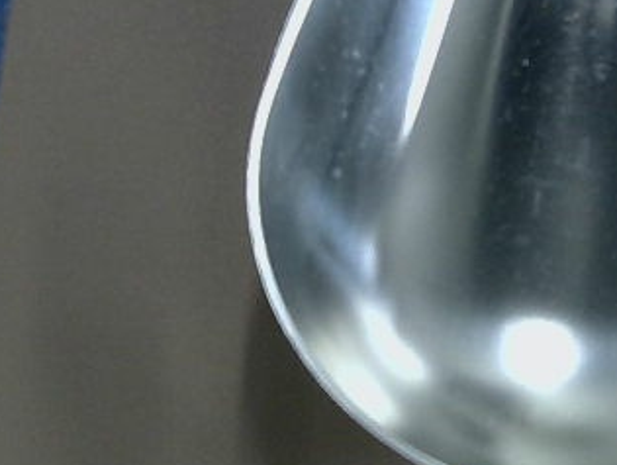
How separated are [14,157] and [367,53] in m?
0.073

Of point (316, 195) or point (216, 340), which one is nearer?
point (316, 195)

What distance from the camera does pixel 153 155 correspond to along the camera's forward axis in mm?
181

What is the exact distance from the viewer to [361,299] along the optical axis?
14.5 cm

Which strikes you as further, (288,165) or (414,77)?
(414,77)

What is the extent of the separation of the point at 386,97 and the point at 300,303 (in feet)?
0.153

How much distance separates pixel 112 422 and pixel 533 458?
8.4cm

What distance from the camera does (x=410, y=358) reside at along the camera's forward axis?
14.2 centimetres

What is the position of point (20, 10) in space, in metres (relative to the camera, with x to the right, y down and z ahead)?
(-0.056, -0.043, 0.188)

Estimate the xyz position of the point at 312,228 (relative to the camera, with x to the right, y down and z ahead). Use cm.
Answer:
(0.1, -0.1, 14.4)

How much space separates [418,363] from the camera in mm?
141

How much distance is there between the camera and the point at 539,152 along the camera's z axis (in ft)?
0.526

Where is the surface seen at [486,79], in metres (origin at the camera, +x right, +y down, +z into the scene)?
(0.032, -0.028, 0.165)

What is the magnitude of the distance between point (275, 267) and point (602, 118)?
70mm

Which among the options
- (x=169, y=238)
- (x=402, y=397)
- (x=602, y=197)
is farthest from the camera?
(x=169, y=238)

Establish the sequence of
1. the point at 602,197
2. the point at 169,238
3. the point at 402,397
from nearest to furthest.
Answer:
the point at 402,397
the point at 602,197
the point at 169,238

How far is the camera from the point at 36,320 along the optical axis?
179 millimetres

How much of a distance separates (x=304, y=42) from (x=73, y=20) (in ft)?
0.198

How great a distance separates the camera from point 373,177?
0.156 meters

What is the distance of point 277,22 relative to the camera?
181 mm

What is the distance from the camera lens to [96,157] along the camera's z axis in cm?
18.2

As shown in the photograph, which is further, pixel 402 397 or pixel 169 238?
pixel 169 238

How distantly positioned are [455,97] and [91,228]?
0.074m
